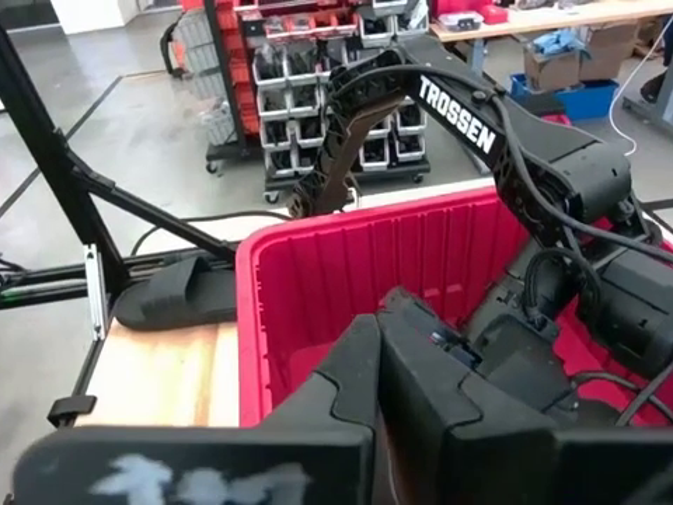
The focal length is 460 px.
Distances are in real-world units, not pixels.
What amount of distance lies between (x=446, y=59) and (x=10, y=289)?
81.9cm

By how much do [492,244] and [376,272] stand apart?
155 mm

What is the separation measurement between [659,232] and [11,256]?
283.4 centimetres

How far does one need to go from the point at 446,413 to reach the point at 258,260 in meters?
0.463

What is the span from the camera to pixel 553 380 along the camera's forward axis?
312 mm

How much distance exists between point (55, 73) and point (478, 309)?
5.838 meters

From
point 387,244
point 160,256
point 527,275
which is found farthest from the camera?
point 160,256

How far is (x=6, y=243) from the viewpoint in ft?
8.132

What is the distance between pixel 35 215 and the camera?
8.785 ft

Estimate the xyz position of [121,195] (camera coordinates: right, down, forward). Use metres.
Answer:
(-0.326, -0.086, 0.679)

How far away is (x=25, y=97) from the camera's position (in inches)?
22.68

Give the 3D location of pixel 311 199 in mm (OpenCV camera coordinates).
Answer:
(-38, -80, 692)

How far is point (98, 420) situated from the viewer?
58.9cm

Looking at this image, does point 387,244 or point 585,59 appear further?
point 585,59

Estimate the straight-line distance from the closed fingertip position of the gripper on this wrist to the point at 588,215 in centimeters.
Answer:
26.8

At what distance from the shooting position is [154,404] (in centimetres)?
60.1

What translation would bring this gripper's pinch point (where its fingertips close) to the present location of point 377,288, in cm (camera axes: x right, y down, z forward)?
(4.5, 2.8, 48.9)

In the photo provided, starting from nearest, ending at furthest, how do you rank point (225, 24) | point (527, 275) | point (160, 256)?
point (527, 275) → point (160, 256) → point (225, 24)

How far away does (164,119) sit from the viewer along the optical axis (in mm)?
3576

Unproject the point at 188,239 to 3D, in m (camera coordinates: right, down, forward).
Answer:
(-0.244, -0.022, 0.744)

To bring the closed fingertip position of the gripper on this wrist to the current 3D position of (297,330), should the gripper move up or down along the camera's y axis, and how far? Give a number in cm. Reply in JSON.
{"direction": "down", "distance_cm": 8.5}

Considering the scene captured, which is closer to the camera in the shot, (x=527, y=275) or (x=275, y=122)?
(x=527, y=275)

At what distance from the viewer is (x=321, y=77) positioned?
2227mm

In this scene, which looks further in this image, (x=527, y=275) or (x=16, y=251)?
(x=16, y=251)

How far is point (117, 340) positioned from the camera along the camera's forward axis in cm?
69.9

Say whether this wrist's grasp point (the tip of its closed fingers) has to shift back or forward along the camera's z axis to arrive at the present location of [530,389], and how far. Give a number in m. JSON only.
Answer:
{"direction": "forward", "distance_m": 0.205}

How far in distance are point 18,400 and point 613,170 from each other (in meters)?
2.024
